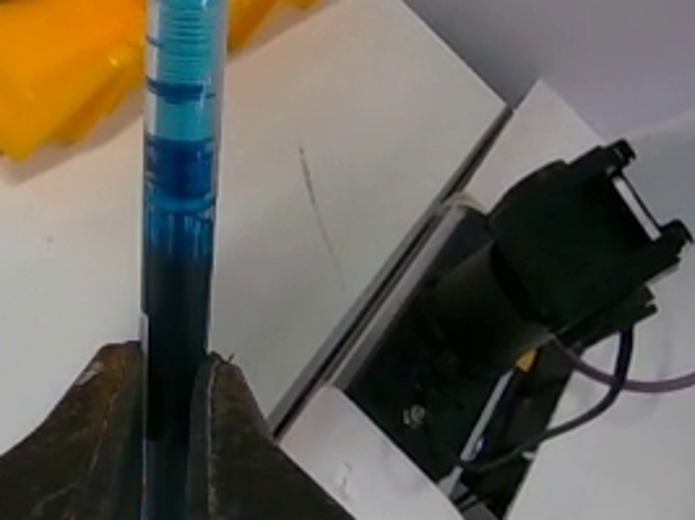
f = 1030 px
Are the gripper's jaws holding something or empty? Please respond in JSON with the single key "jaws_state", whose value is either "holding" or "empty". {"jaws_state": "holding"}
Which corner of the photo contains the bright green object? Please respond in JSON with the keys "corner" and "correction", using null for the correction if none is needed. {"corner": "top left", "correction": "The bright object in that corner is yellow-orange, not green."}
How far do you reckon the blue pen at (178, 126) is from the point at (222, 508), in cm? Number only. 5.4
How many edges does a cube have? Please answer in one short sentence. A cube has twelve edges.
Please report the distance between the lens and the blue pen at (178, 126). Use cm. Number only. 12.4
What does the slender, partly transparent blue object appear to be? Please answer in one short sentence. It appears to be a pen.
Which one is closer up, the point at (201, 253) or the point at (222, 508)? point at (222, 508)
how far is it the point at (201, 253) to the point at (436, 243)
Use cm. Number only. 50.5
